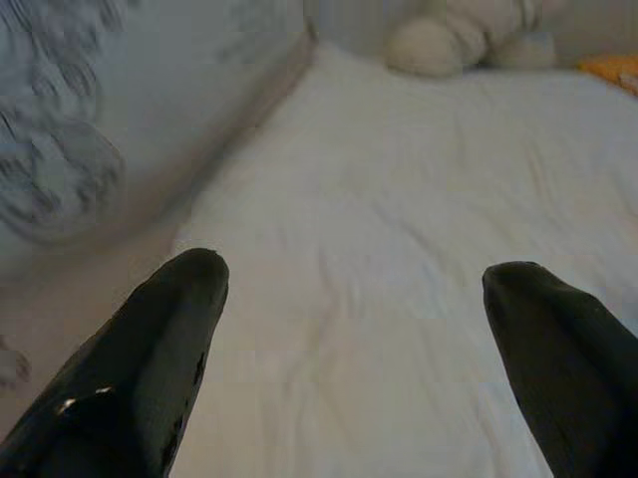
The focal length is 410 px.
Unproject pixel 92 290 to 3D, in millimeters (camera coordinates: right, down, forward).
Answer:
(-169, 36, 298)

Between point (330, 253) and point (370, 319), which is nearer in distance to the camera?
point (370, 319)

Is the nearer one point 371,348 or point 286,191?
point 371,348

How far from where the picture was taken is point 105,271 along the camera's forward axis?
1.026ft

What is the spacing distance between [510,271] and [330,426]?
20.8cm

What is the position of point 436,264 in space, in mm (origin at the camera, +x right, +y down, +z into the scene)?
(110, 23, 400)

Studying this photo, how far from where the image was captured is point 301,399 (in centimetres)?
27.8

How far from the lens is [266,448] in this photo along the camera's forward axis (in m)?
0.250

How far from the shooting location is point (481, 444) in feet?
0.864

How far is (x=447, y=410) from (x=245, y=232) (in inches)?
9.89

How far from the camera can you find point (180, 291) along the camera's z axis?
78 millimetres

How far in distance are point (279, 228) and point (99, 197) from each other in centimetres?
17.7

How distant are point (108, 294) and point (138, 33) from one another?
0.223 m

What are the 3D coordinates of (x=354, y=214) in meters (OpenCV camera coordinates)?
(0.035, -0.029, 0.461)

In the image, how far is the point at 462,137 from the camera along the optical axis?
664 millimetres

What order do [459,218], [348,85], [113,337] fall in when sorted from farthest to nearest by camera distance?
[348,85], [459,218], [113,337]

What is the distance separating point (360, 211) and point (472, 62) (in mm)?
713

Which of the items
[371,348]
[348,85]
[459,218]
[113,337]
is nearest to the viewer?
[113,337]

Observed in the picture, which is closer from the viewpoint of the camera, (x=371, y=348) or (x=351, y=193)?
(x=371, y=348)

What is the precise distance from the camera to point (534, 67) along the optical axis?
1021mm

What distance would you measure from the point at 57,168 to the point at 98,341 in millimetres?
259

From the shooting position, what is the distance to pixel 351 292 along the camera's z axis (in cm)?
36.1

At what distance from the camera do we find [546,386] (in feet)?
0.243
